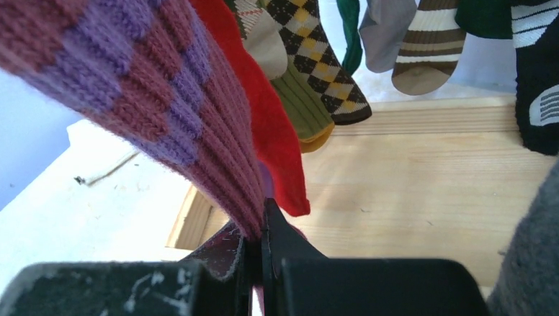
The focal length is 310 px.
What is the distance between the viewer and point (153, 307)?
30 mm

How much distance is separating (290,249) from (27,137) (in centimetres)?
74.5

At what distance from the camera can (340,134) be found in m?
0.456

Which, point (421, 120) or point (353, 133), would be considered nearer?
point (421, 120)

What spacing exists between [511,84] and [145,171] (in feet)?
1.885

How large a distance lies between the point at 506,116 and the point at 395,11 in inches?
7.14

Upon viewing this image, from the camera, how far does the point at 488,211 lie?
0.338 m

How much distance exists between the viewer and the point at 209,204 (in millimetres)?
434

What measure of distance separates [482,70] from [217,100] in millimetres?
514

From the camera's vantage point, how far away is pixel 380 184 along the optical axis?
39.1 centimetres

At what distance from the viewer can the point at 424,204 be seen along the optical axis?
0.361 meters

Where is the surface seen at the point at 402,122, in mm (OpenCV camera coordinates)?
(160, -47, 411)

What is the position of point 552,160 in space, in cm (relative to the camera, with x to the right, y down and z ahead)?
(30.4, 0.2, 35.2)

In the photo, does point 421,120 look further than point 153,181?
No

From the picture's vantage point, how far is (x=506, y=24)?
31.5cm

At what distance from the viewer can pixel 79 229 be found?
0.490 m
